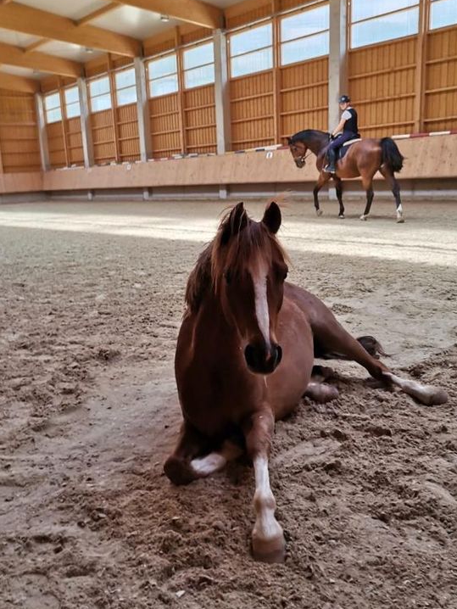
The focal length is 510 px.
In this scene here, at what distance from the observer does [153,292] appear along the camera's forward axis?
5618 millimetres

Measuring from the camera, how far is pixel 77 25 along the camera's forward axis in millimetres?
22249

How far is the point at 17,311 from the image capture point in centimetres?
504

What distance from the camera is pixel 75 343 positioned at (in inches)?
159

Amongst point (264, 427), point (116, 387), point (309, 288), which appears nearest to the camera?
point (264, 427)

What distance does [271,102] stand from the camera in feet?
66.1

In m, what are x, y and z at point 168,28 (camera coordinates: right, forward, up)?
(-2.73, 23.43, 12.53)

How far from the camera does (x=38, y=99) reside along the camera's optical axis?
33238 millimetres

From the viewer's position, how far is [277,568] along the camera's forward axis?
62.2 inches

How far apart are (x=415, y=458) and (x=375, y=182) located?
56.2 feet

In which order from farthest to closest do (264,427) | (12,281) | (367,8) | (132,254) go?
(367,8) > (132,254) > (12,281) > (264,427)

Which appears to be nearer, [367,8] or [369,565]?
[369,565]

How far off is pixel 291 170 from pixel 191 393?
1779 cm

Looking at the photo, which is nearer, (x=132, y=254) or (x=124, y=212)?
(x=132, y=254)

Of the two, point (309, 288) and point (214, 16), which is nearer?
point (309, 288)

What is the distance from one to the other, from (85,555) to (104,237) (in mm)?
9734

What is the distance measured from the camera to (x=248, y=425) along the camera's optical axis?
6.94 feet

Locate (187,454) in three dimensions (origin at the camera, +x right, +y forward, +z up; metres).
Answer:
(-0.17, 2.11, -0.62)

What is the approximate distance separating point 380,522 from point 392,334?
225 centimetres

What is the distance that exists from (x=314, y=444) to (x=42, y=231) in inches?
484

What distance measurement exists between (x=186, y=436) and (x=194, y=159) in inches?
850

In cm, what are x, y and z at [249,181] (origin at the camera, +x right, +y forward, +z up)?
(85, 2032, 489)

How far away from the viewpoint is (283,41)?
19.2m
